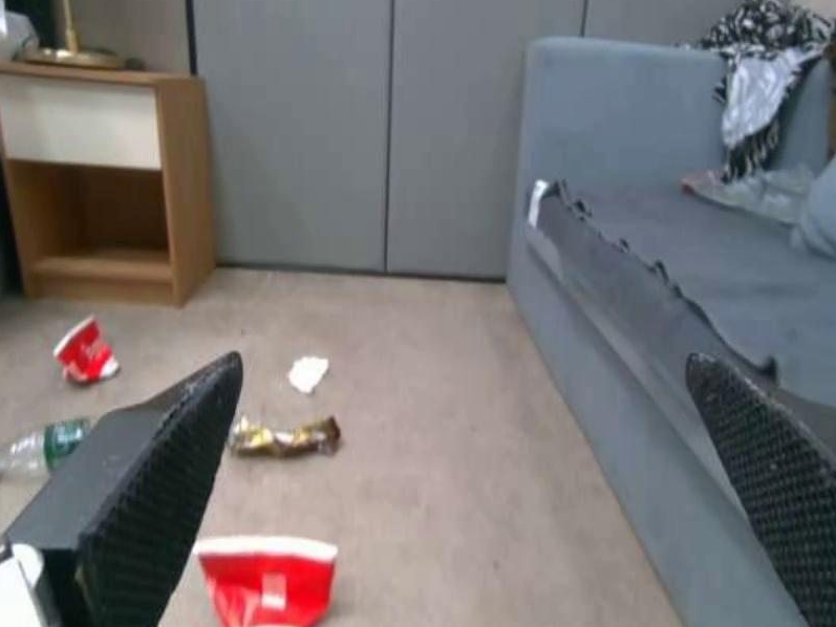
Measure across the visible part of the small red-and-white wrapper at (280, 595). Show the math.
Actual size ≈ 13.3 cm
Endpoints: (210, 595), (329, 595)
Apparent size = 329 - 210 = 119 px
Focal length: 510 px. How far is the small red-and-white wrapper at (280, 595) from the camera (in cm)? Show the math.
Distance = focal length · actual size / apparent size = 510 · 13.3 / 119 = 57.0 cm
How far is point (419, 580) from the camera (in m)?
0.644
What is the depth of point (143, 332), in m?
1.183
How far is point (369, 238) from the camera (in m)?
1.638
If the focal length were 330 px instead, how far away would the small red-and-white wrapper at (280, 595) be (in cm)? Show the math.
Distance = focal length · actual size / apparent size = 330 · 13.3 / 119 = 36.9 cm
